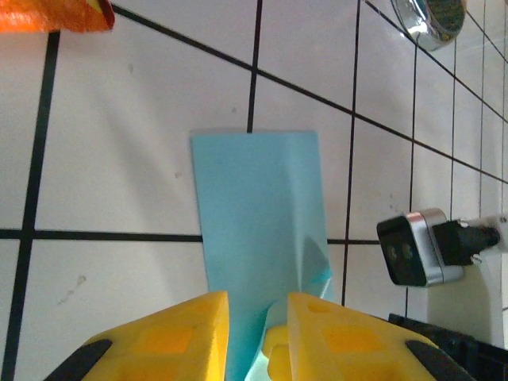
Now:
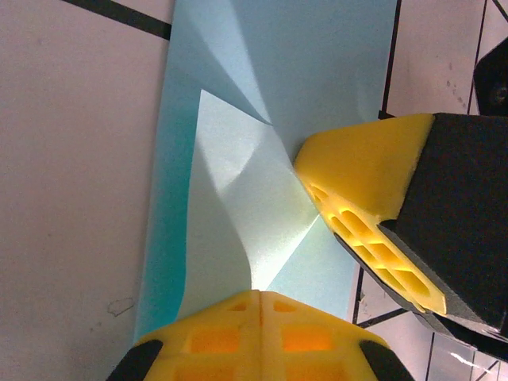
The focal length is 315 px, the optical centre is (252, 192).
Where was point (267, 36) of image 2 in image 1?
[278, 225]
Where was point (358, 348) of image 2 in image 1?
on the gripper
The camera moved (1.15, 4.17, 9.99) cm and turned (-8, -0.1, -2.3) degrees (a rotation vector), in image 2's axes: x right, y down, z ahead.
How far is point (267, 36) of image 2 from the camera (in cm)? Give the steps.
Match in image 1: (278, 225)
Lens distortion: small
Corrected for the turn = (278, 225) rotated by (8, 0.1, 2.3) degrees = (278, 182)
Parallax in y = 182 - 36 = 146 px
Pixels from centre = 182 - 192 = -10 px
Depth = (focal length × move down - pixels from centre × move ahead) / parallax = (315 × 4.17 - (-10) × 9.99) / 146 = (1313.55 - (-99.9)) / 146 = 1413.45 / 146 = 9.7 cm
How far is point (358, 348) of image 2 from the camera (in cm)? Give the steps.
Match in image 1: it moves with the camera, so can't triangulate
Estimated depth ≈ 6.1 cm
